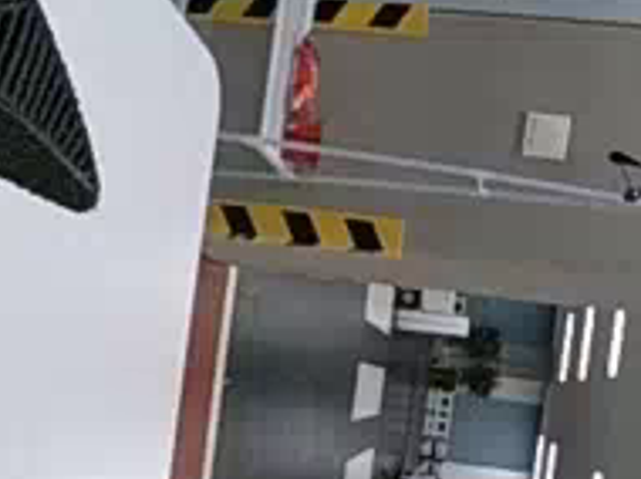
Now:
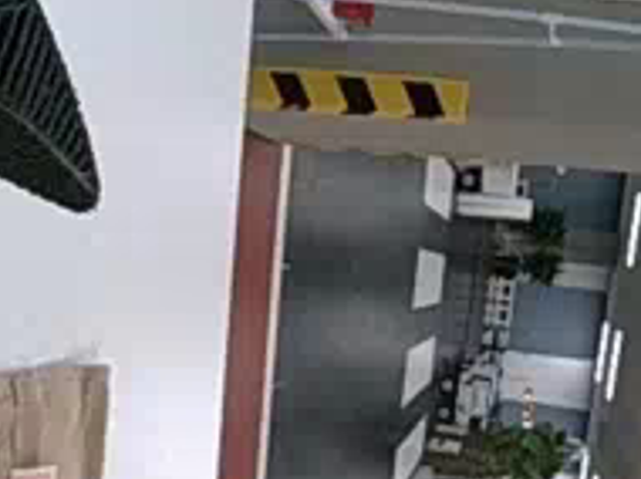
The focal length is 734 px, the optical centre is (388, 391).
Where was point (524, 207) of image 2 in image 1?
[461, 323]
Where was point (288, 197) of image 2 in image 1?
[233, 312]
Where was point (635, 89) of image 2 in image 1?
[557, 236]
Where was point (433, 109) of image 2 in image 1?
[372, 244]
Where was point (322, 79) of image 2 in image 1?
[268, 213]
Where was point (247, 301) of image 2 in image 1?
[187, 415]
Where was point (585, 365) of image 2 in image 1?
[521, 477]
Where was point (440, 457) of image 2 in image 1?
out of view
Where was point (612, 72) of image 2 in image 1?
[536, 220]
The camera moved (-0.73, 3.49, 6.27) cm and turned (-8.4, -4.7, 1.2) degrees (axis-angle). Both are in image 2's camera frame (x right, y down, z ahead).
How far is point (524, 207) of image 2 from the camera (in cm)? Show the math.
Same point in image 1: (461, 323)
Lens distortion: small
Corrected for the turn = (461, 323) rotated by (8.4, 4.7, -1.2) degrees = (523, 208)
Parallax in x = 523 - 524 = -1 px, too small to triangulate
Depth ≈ 895.9 cm
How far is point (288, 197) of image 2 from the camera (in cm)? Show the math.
Same point in image 1: (233, 312)
Lens distortion: small
Corrected for the turn = (233, 312) rotated by (8.4, 4.7, -1.2) degrees = (289, 205)
Parallax in y = 205 - 197 = 8 px, too small to triangulate
Depth ≈ 313.0 cm
